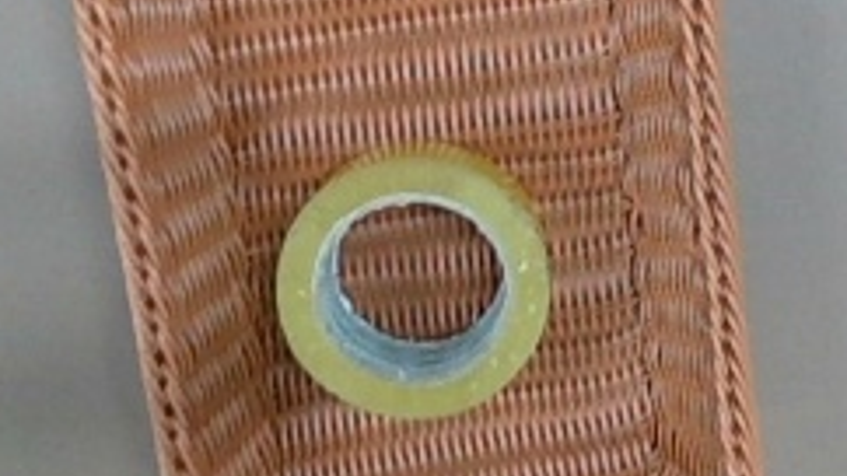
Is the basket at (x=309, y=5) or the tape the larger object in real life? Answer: basket
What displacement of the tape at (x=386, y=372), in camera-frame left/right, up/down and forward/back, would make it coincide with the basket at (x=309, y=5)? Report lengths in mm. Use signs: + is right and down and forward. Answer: [-33, -154, +4]
